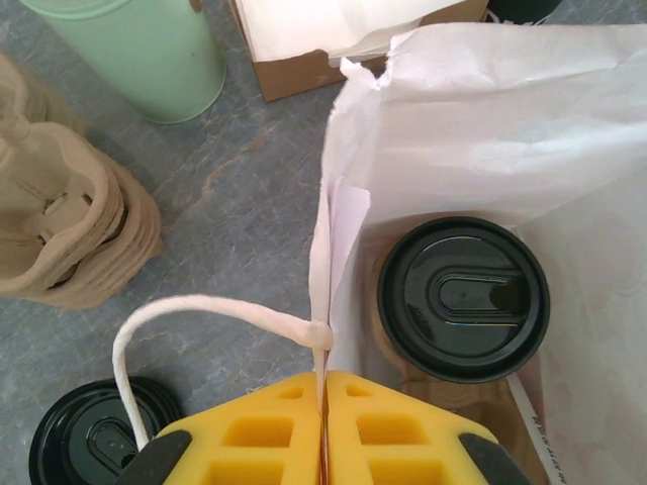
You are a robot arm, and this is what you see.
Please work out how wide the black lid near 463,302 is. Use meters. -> Around 0.084 meters, I'd say.
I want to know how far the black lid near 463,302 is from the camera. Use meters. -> Looks like 0.202 meters.
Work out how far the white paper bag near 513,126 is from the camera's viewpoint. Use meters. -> Its depth is about 0.131 meters.
